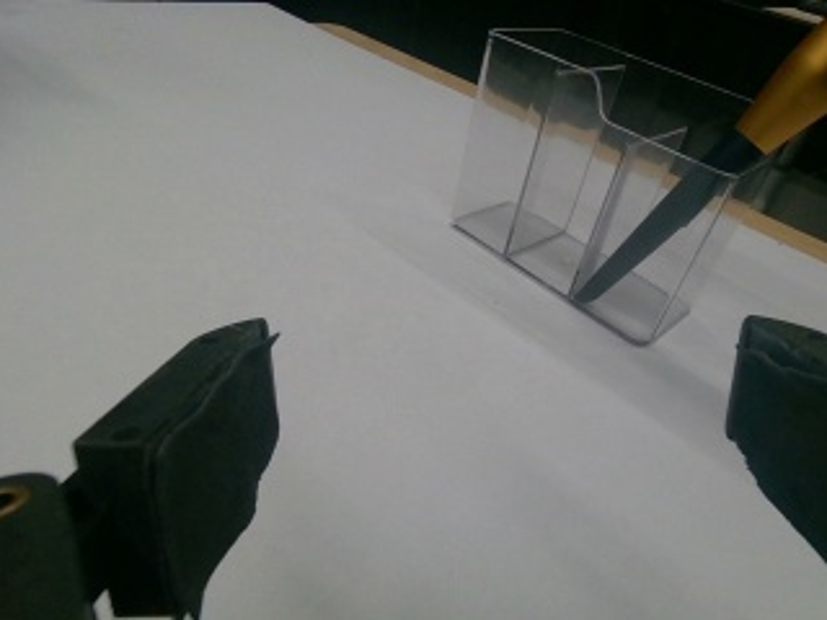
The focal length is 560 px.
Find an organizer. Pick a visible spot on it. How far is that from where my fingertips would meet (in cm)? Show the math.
Where the fingertips would meet: pixel (498, 342), depth ≈ 11.2 cm
Organizer: pixel (593, 122), depth ≈ 23.2 cm
Forward = object depth - fingertip depth = 23.2 - 11.2 = 12.0 cm
Right of the fingertips ≈ 4.9 cm
Down from the fingertips ≈ -8.4 cm
Total distance = √(forward² + right² + down²) = √(12.0² + 4.9² + (-8.4)²) = 15.4 cm
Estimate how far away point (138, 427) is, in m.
0.061
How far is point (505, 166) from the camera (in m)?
0.273
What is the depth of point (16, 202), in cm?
25.2
